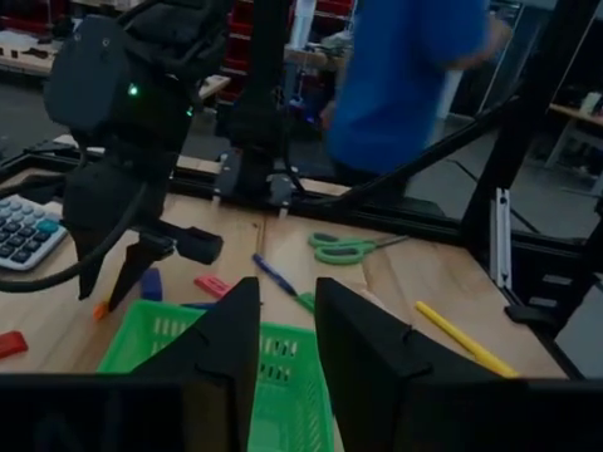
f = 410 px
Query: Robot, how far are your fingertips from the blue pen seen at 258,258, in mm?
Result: 400 mm
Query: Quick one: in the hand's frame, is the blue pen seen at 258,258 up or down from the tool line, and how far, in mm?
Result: 152 mm down
